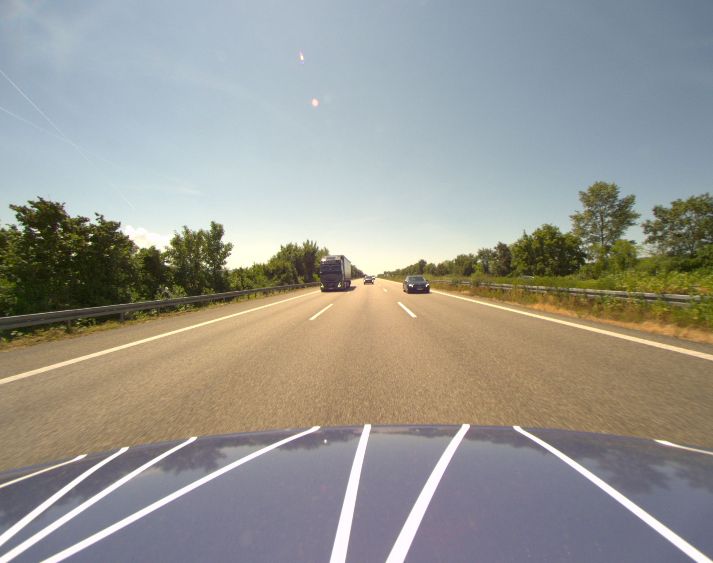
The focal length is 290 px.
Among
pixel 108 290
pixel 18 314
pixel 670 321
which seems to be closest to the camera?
pixel 670 321

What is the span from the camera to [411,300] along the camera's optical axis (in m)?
18.3

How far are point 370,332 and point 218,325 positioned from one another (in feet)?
20.1

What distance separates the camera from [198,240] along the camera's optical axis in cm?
2216

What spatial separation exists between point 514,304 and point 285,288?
83.1 ft

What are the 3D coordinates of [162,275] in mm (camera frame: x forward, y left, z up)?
(18447, 11908, 373)

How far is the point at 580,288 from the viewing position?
1096cm

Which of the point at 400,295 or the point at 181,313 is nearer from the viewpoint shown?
the point at 181,313

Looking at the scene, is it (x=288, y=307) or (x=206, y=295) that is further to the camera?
(x=206, y=295)

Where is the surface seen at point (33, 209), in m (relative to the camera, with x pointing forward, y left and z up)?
(12.16, 12.88, 2.86)

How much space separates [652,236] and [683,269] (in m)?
4.41

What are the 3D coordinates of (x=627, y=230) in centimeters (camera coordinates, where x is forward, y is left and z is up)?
(4360, -4238, 800)

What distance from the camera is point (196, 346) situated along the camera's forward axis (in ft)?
25.0

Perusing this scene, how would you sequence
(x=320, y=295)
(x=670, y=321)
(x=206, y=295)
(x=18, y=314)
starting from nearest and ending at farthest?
(x=670, y=321) → (x=18, y=314) → (x=206, y=295) → (x=320, y=295)

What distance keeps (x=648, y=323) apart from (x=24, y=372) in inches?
578

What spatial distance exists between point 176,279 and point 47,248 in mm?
7645

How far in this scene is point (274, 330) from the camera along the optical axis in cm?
939

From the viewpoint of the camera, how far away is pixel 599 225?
43885 mm

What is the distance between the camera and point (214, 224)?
25336mm

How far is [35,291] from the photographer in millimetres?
11577

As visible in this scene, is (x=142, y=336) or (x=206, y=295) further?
(x=206, y=295)

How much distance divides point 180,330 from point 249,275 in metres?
23.4

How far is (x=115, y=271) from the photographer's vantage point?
49.5 feet
